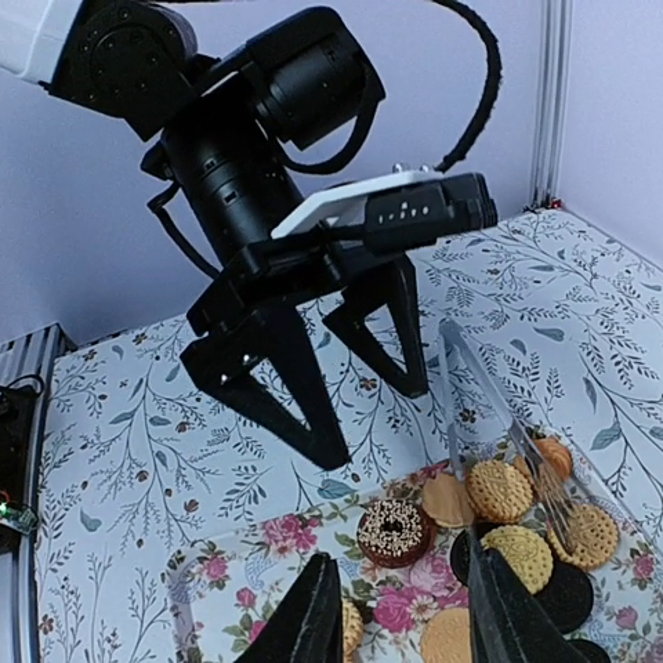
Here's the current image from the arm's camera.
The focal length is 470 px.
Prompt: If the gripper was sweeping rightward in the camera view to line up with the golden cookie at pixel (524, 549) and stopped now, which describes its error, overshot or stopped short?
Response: stopped short

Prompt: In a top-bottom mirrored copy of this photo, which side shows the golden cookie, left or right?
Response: right

